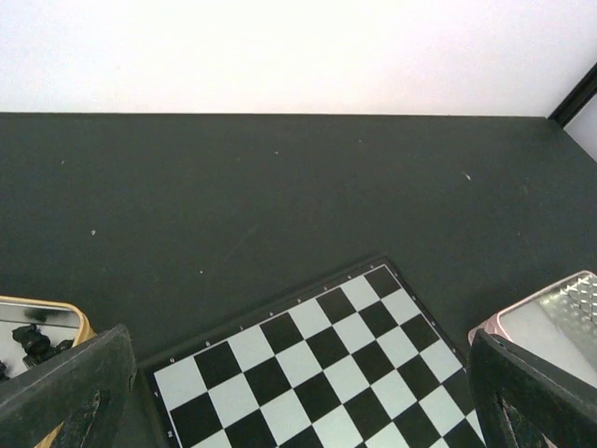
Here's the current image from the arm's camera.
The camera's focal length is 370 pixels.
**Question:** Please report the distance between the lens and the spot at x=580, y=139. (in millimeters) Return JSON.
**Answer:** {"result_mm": 749}

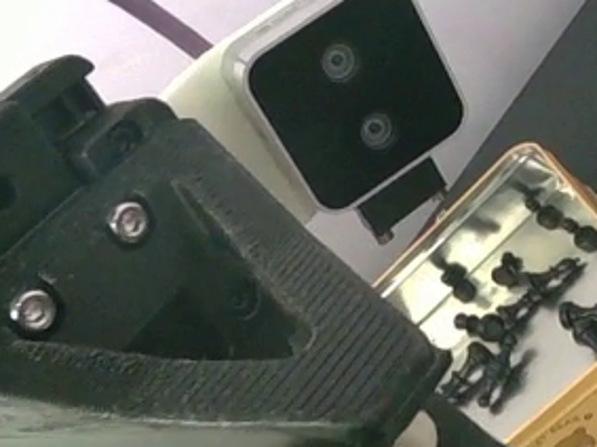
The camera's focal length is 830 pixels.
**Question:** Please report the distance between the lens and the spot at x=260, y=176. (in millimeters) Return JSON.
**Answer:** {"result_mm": 182}

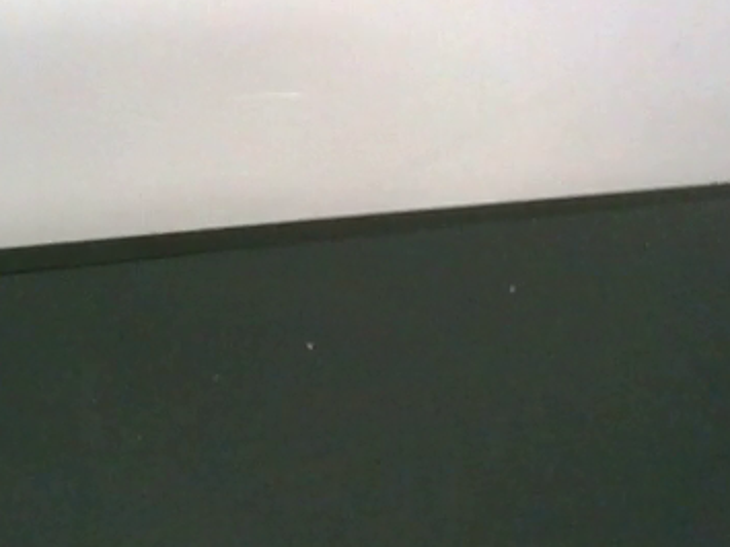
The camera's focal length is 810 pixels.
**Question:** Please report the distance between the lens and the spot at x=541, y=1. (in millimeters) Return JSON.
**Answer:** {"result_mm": 466}

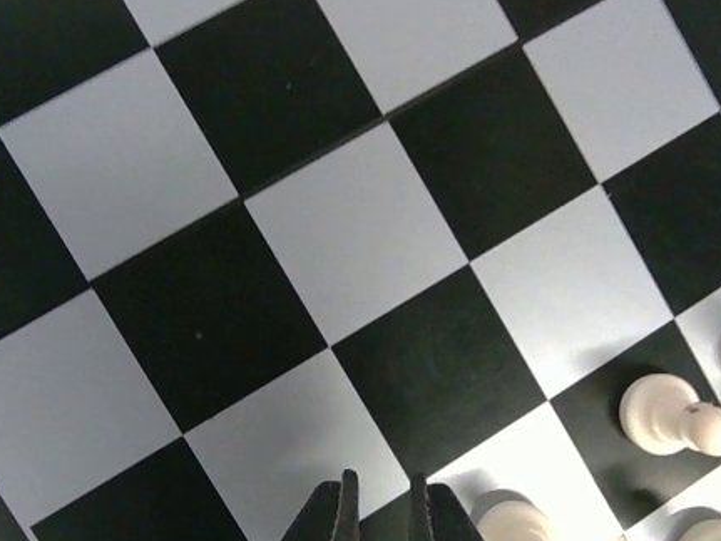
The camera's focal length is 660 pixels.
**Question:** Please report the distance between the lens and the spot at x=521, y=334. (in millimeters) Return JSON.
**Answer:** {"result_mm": 128}

